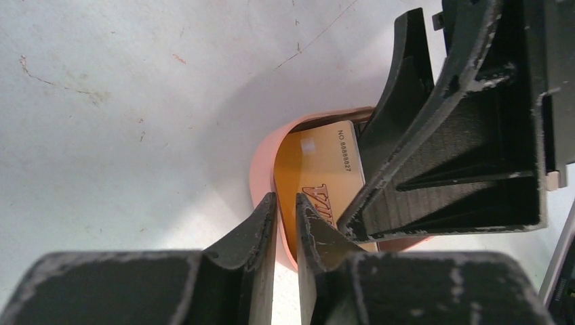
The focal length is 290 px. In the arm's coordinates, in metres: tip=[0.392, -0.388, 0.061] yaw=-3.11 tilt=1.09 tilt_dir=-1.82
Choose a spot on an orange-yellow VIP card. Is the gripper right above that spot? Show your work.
Orange-yellow VIP card: pixel (318, 170)
Going straight down, the gripper lands at: (253, 199)
Gap right in the picture ≈ 0.031 m
Gap up in the picture ≈ 0.017 m
Picture right, in the arm's axes = (cos(yaw), sin(yaw)) = (cos(-3.11), sin(-3.11)) = (-1.000, -0.032)
Picture up, in the arm's axes = (-sin(yaw), cos(yaw)) = (0.032, -1.000)
Move = gap right * picture right + gap up * picture up = 0.031 * (-1.000, -0.032) + 0.017 * (0.032, -1.000) = (-0.030, -0.018) m
Goal = tip + move = (0.392, -0.388) + (-0.030, -0.018) = (0.362, -0.406) m
Length of the move = sqrt((-0.030)^2 + (-0.018)^2) = 0.035 m
Lined up (within 0.02 m)? 0.035 >= 0.02, so no
